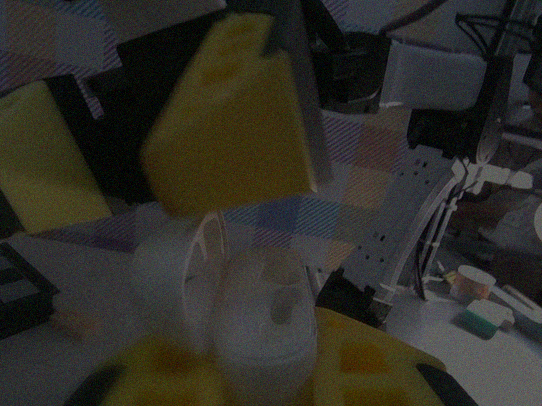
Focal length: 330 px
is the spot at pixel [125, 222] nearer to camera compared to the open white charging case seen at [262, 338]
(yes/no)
No

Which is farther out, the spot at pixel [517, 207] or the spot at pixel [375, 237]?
spot at pixel [517, 207]

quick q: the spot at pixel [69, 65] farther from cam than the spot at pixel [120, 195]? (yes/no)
Yes

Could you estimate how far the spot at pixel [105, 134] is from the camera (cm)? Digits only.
14.5

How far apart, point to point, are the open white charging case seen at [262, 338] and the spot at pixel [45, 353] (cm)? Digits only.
47.2

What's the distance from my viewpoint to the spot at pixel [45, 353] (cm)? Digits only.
40.9

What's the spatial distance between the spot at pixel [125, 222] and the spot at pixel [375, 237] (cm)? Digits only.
55.2

